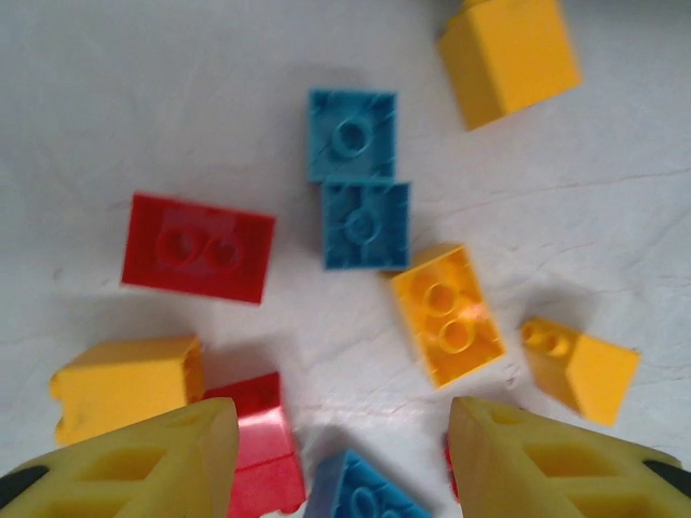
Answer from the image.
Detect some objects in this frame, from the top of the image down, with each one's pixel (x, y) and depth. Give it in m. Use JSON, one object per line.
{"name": "yellow toy brick", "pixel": [501, 57], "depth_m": 0.145}
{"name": "blue toy brick", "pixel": [352, 133], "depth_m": 0.153}
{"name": "blue toy brick", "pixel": [365, 226], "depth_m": 0.161}
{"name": "red toy brick", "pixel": [191, 247], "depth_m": 0.148}
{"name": "yellow toy brick", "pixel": [441, 299], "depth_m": 0.162}
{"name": "yellow toy brick", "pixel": [592, 377], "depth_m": 0.162}
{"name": "yellow toy brick", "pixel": [109, 386], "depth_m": 0.136}
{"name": "red toy brick", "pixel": [268, 476], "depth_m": 0.151}
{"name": "blue toy brick", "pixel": [346, 486], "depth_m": 0.168}

